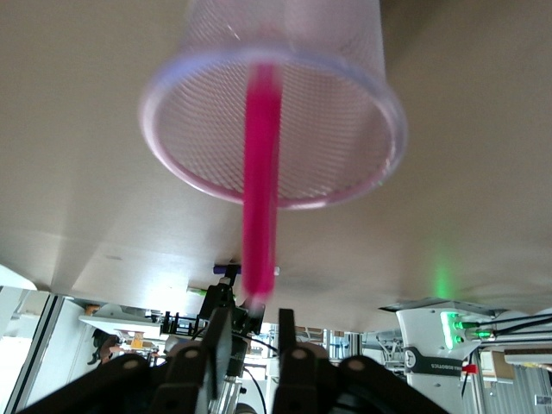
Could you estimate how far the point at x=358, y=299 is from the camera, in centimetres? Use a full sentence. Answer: The camera sees the point at x=358, y=299 at a depth of 81.1 cm.
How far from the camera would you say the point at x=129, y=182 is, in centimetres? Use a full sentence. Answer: The distance from the camera to the point at x=129, y=182 is 36.1 cm.
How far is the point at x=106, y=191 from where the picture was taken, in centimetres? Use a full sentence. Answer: The distance from the camera to the point at x=106, y=191 is 38.6 cm.
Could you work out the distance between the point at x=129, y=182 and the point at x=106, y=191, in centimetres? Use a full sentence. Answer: A string stretched from the point at x=129, y=182 to the point at x=106, y=191 would measure 4.6 cm.
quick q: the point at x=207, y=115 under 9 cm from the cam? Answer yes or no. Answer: No
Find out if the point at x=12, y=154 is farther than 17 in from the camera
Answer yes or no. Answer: No
